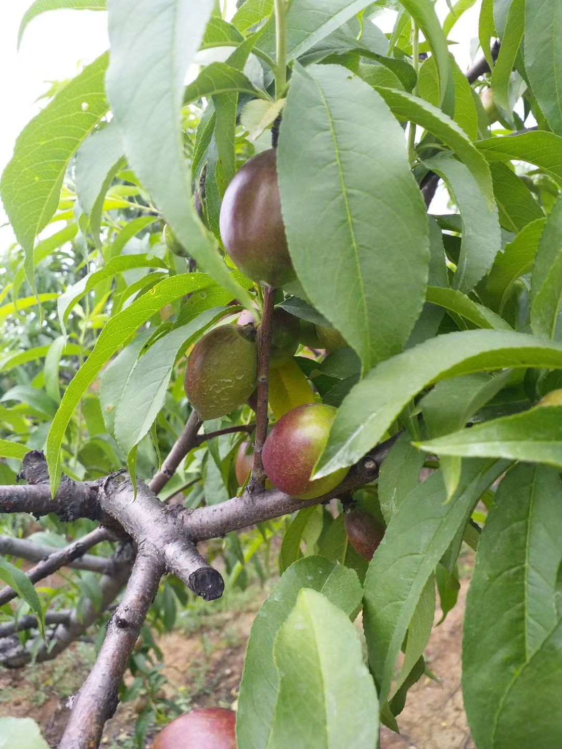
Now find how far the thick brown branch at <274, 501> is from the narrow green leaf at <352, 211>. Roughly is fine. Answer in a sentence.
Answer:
Taking depth into account, the narrow green leaf at <352, 211> and the thick brown branch at <274, 501> are 7 inches apart.
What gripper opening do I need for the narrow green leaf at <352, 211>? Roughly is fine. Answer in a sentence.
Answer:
Measured across, the narrow green leaf at <352, 211> comes to 2 inches.
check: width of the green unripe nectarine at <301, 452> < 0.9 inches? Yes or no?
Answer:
No.
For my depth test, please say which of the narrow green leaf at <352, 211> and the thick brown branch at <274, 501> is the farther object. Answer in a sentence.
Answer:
When the narrow green leaf at <352, 211> and the thick brown branch at <274, 501> are compared by camera distance, the farther is the thick brown branch.
